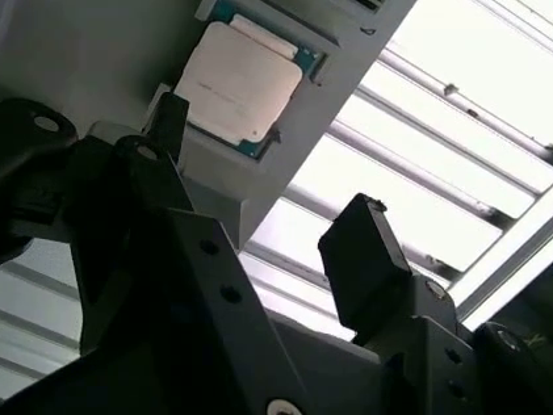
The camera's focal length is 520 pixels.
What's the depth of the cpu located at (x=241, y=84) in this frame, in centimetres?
Maybe 20.8 cm.
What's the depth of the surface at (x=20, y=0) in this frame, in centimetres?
Maybe 20.0 cm.
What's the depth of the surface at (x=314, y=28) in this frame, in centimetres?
Maybe 21.1 cm.
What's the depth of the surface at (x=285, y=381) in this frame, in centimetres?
Maybe 6.8 cm.
